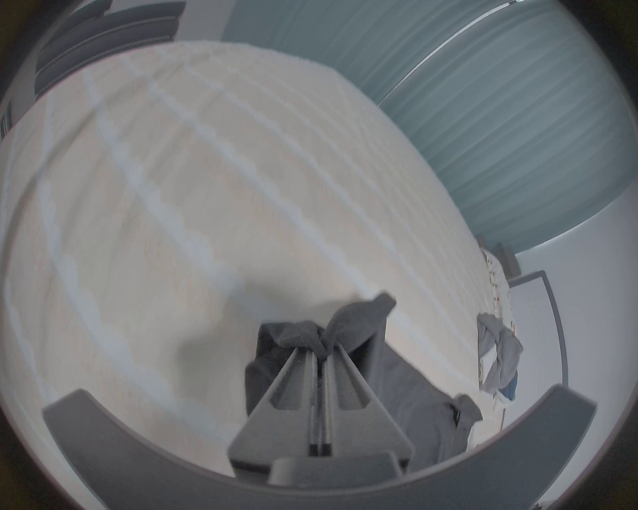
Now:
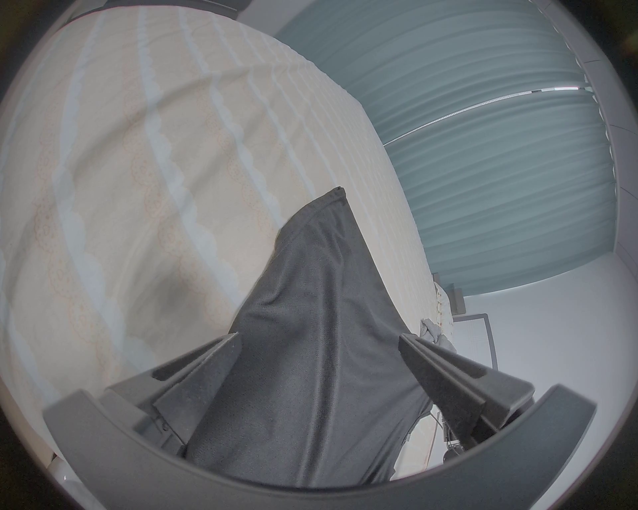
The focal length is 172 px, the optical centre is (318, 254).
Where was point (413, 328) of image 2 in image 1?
[468, 342]
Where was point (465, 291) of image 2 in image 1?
[515, 248]
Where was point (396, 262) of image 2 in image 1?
[434, 267]
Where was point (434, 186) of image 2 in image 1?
[453, 135]
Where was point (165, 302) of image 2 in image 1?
moved
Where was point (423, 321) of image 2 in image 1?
[479, 318]
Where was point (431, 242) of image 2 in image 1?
[467, 201]
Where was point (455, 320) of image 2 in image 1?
[511, 286]
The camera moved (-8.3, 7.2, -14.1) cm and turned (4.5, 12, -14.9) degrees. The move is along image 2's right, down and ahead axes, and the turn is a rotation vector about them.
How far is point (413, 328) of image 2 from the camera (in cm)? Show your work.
In image 1: (468, 342)
Lens distortion: too large to triangulate
Depth: about 47.6 cm
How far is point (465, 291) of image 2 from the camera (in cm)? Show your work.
In image 1: (515, 248)
Lens distortion: too large to triangulate
Depth: about 145.9 cm
